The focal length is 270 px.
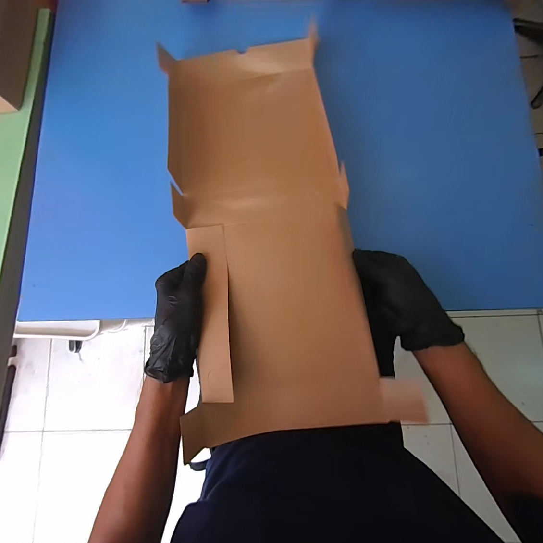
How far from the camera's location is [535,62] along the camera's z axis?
3.930ft

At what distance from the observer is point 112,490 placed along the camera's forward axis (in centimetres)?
30.5

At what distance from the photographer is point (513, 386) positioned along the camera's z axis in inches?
46.30

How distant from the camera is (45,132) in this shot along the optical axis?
45.7 centimetres

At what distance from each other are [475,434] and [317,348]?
188 mm

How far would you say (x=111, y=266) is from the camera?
616 millimetres

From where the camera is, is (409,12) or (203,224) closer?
(203,224)

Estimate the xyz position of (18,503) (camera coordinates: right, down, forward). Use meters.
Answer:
(-0.991, 0.908, 1.048)

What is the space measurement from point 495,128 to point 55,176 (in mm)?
764

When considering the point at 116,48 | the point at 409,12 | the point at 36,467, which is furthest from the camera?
the point at 36,467

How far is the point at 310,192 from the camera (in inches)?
14.99

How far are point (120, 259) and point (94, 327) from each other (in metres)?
0.286

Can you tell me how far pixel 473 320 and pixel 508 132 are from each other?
110.4 centimetres

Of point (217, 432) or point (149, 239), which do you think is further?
point (149, 239)

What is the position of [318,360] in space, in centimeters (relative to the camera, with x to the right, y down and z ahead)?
(5.9, 11.2, 33.9)

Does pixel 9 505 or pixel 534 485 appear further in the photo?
pixel 9 505

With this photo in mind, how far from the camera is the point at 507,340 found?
1166 millimetres

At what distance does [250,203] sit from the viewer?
38.0 centimetres

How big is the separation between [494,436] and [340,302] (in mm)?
210

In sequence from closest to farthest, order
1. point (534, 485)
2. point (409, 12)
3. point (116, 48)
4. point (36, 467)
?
point (534, 485)
point (409, 12)
point (116, 48)
point (36, 467)

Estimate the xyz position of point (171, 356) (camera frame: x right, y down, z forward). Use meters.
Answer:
(-0.113, 0.096, 0.303)

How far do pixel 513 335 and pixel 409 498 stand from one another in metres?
1.081

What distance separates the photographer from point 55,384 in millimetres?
1109
